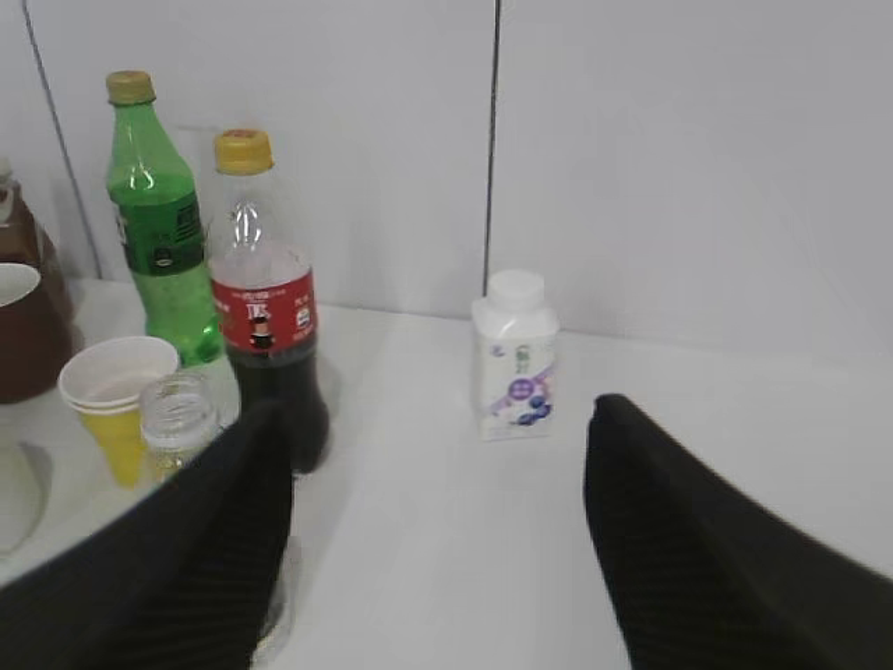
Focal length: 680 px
<question>Determine the axial distance between the fingertips and the cestbon at x=180, y=420. Use cm. Number only.</question>
<answer>15.4</answer>
<question>State the lateral offset of the cestbon at x=180, y=420 with respect to the gripper tips. Use cm.</question>
<answer>left 11.1</answer>
